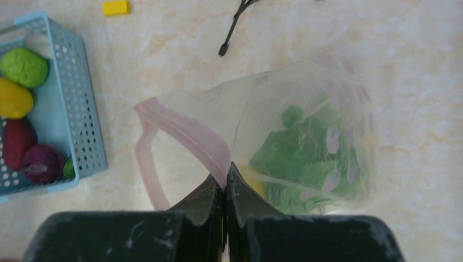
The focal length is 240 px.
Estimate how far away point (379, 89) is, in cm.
37.6
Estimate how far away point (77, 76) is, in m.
0.425
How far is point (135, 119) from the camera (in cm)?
44.8
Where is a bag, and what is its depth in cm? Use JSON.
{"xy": [282, 121], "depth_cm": 35.8}
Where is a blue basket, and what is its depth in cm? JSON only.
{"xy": [76, 118], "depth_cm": 39.8}
